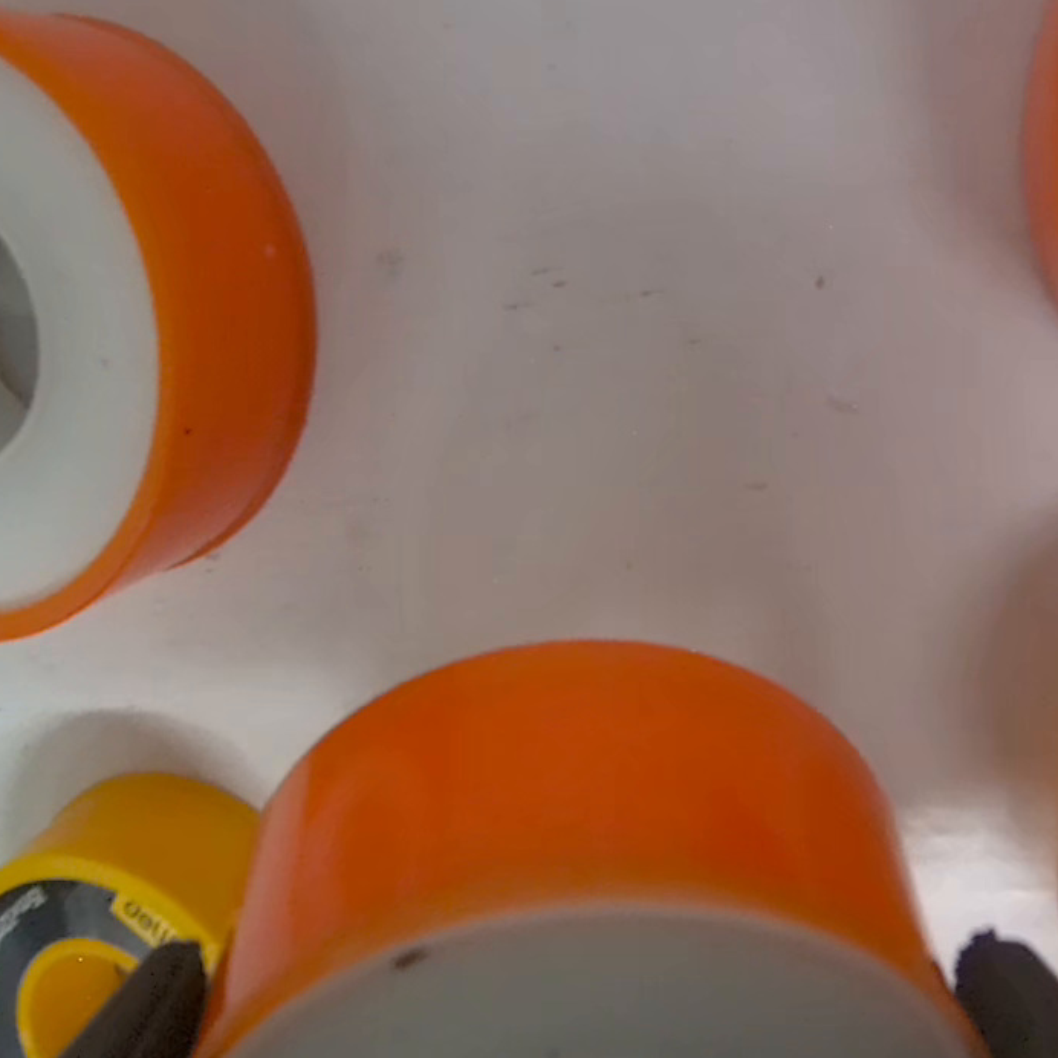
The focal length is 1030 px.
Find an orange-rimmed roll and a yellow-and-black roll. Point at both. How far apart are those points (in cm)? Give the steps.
Orange-rimmed roll: at (569, 844), depth ≈ 6.8 cm
Yellow-and-black roll: at (63, 907), depth ≈ 13.7 cm
Offset in the image plane ≈ 7.9 cm
Depth offset = 13.7 - 6.8 = 6.9 cm
Distance = √(offset in the image plane² + depth offset²) = √(7.9² + 6.9²) = 10.5 cm
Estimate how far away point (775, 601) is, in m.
0.124
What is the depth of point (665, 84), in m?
0.116
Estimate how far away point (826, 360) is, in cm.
11.7
